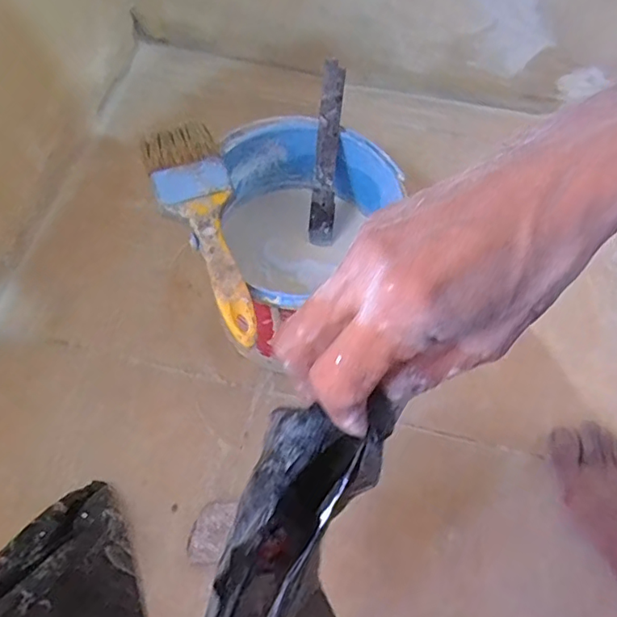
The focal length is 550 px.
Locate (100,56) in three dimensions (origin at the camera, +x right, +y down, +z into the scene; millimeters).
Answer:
(-261, -317, 696)

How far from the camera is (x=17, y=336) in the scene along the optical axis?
0.589 metres

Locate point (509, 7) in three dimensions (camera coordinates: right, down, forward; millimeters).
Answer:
(231, -346, 638)

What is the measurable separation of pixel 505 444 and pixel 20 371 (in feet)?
1.670

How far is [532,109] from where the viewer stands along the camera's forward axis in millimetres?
757

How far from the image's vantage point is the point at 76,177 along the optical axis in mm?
686

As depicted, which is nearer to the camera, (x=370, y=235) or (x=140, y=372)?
(x=370, y=235)

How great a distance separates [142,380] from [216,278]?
0.220 m

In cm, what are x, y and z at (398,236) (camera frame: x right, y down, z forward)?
(3.1, -2.5, 19.2)

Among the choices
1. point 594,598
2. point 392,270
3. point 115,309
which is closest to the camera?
point 392,270

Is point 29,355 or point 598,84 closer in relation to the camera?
point 29,355

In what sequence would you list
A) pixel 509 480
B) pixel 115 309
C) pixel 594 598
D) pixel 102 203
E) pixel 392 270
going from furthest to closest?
pixel 102 203, pixel 115 309, pixel 509 480, pixel 594 598, pixel 392 270

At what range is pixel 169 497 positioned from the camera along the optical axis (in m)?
0.531

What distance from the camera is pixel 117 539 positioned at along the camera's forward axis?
0.499 metres

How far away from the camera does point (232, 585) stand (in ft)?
0.867

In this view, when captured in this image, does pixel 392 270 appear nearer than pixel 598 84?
Yes

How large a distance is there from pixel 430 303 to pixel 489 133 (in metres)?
0.674

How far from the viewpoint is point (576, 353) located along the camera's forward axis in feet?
2.057

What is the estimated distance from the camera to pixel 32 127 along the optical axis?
2.028 ft

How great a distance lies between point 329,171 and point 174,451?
12.24 inches

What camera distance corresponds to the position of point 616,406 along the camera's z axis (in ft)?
1.911

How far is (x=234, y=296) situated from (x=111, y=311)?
0.262m

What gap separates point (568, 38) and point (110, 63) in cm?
63.2
